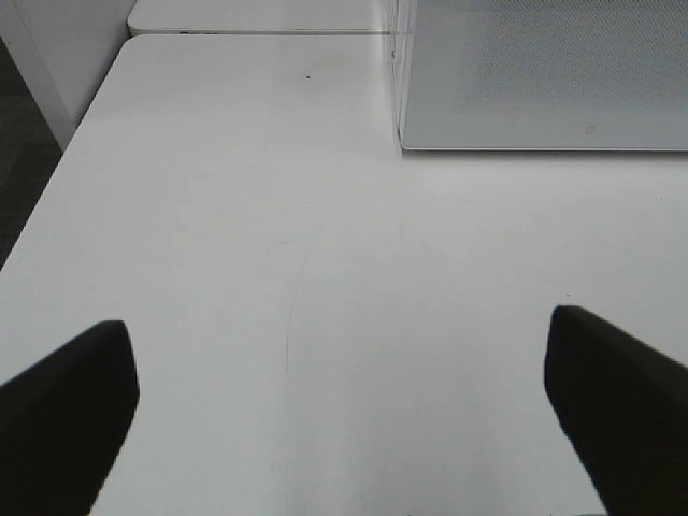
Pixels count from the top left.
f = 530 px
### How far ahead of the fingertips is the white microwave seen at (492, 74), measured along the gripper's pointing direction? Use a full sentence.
The axial distance from the jaws to the white microwave seen at (492, 74) is 381 mm.

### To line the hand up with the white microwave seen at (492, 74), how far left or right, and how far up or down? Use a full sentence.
Lining the jaws up with the white microwave seen at (492, 74) requires a translation of 137 mm to the right and 38 mm up.

